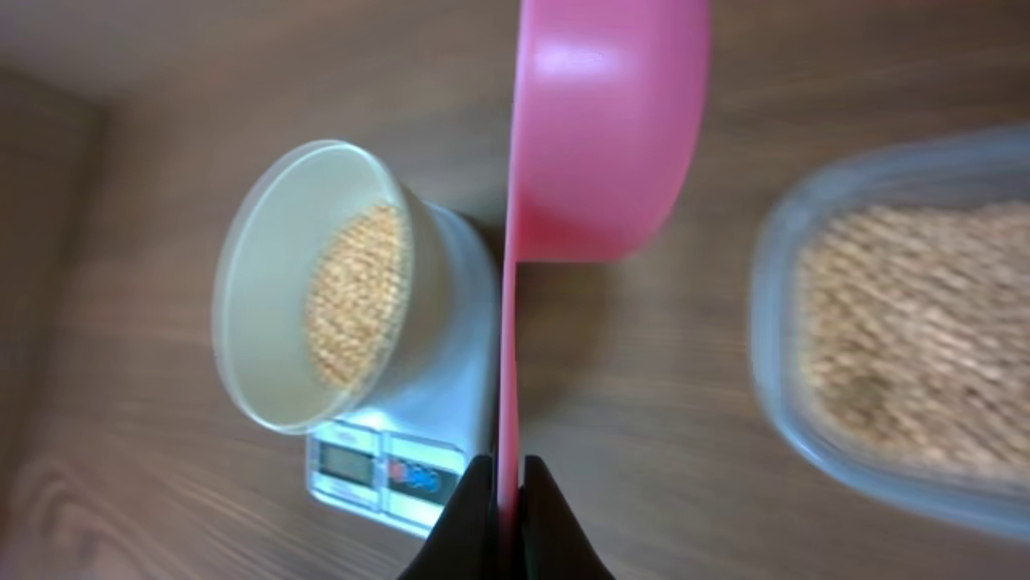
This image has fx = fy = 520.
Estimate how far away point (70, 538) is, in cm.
63.4
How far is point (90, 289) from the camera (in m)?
0.748
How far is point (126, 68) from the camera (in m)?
0.741
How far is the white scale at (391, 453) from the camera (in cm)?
35.6
